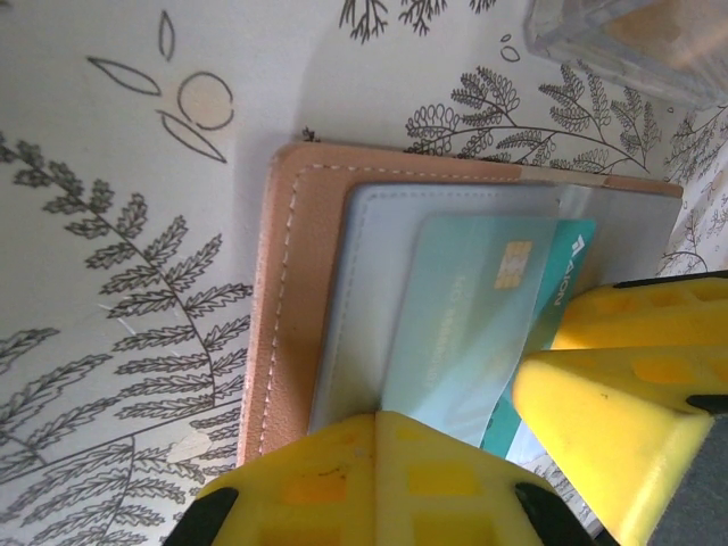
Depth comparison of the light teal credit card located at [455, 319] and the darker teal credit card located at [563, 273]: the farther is the darker teal credit card.
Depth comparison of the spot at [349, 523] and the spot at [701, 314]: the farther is the spot at [701, 314].
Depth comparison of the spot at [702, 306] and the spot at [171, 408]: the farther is the spot at [702, 306].
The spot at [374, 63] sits 7cm from the camera.
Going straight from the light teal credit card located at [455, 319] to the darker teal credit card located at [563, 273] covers 4cm.
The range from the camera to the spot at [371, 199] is 7cm.
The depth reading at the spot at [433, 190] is 8cm.
